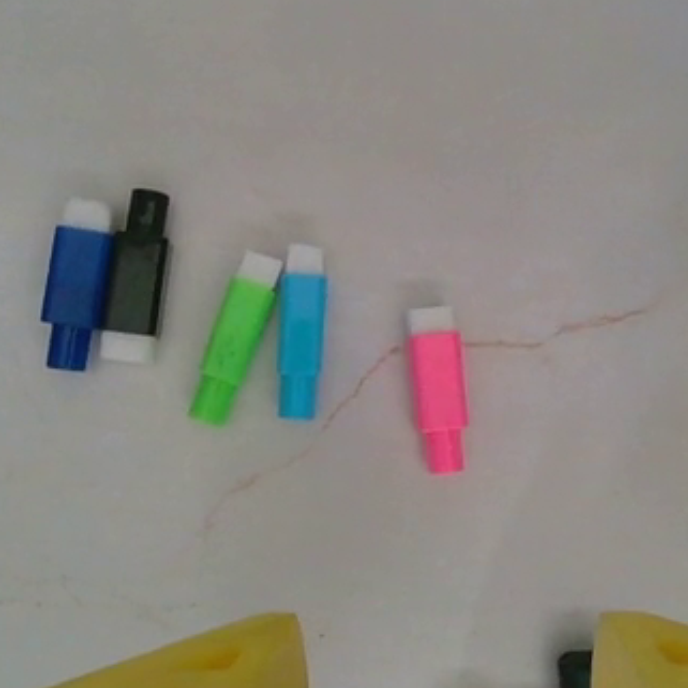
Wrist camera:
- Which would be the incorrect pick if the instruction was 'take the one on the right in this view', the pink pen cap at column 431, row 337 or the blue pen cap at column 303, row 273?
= the blue pen cap
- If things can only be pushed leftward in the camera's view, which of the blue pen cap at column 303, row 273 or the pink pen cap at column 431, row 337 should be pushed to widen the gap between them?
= the blue pen cap
